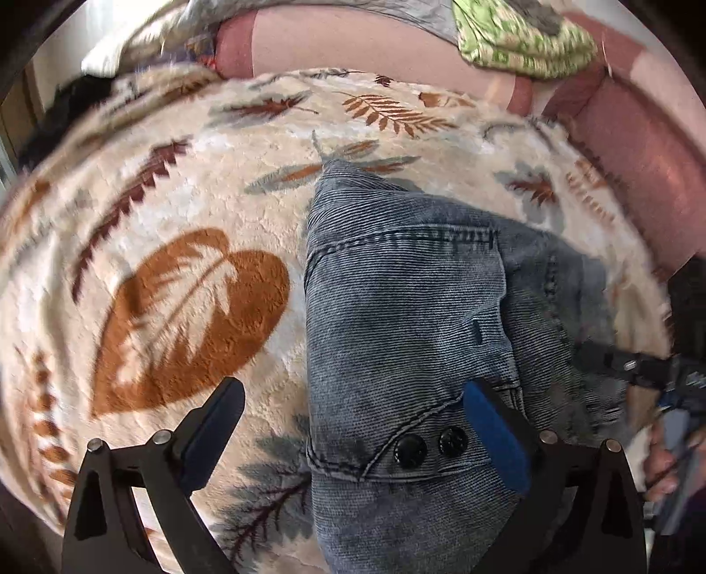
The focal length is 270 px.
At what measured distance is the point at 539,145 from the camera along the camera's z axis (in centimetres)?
35.7

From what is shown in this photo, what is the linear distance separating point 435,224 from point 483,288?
0.038 meters

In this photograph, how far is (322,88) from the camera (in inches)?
13.19

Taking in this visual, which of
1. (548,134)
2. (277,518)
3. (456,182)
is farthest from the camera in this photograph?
(548,134)

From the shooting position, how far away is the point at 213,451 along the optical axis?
73mm

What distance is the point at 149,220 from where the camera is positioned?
0.554 ft

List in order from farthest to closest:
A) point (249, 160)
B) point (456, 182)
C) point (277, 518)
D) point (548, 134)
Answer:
point (548, 134) > point (456, 182) > point (249, 160) > point (277, 518)

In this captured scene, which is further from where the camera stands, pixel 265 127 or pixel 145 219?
pixel 265 127

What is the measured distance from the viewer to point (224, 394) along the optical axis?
0.091 m

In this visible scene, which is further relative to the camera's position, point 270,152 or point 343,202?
point 270,152

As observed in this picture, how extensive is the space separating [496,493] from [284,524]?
10.1cm

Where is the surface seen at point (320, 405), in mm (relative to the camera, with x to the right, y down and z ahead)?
(-13, 41, 102)

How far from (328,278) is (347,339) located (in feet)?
0.095

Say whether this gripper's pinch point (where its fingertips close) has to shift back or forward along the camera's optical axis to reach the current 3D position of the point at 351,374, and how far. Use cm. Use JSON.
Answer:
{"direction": "back", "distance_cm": 2.8}

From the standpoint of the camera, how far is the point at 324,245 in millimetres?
124

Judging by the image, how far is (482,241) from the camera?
0.121 metres

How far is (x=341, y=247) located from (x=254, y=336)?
6.6cm

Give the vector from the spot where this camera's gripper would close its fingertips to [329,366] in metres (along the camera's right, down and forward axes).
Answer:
(-0.009, -0.010, -0.024)

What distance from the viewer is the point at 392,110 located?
0.311 m

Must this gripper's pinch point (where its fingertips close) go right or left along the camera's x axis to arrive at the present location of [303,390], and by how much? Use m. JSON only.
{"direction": "left", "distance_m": 0.024}

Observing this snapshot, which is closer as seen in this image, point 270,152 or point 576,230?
point 270,152

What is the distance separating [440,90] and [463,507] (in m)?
0.664

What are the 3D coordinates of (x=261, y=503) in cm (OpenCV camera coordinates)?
(-4.5, 9.9, 10.1)

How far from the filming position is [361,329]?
0.109m

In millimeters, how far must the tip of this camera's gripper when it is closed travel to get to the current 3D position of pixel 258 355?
49

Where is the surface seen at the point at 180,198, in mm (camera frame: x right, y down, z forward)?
(-146, -89, 184)

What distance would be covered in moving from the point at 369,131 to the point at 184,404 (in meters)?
0.313
